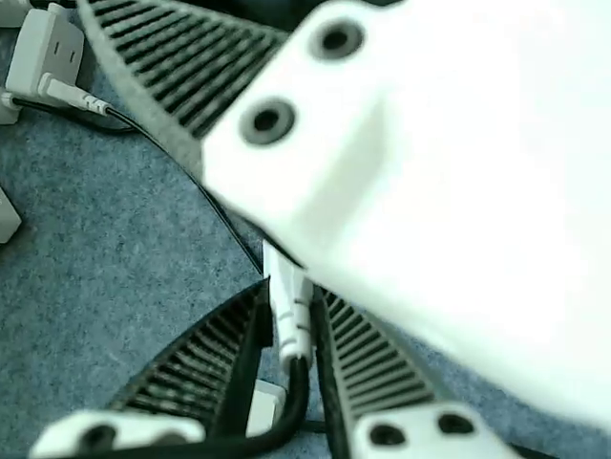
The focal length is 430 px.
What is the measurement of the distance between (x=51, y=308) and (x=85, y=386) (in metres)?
0.051

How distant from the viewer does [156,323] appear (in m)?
0.236

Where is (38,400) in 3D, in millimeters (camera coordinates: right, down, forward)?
(-157, 99, 253)

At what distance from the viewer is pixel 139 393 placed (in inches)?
3.34

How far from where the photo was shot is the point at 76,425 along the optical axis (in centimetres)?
7.3

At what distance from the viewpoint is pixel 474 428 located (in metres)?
0.076

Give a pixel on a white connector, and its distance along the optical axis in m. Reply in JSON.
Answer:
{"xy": [288, 320], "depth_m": 0.118}

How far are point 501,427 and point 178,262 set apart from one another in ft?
0.575

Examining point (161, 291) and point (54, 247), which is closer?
point (161, 291)

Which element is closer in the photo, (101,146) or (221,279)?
(221,279)

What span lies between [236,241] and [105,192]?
9.0 centimetres

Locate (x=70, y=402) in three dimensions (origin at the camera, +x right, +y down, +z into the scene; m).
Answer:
(-0.134, 0.098, 0.246)

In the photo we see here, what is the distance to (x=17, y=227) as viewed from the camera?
258 mm

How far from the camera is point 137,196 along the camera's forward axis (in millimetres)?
248

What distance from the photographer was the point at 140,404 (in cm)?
8.2

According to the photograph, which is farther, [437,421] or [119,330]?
[119,330]

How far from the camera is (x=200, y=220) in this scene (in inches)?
9.25

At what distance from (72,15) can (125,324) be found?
0.622ft
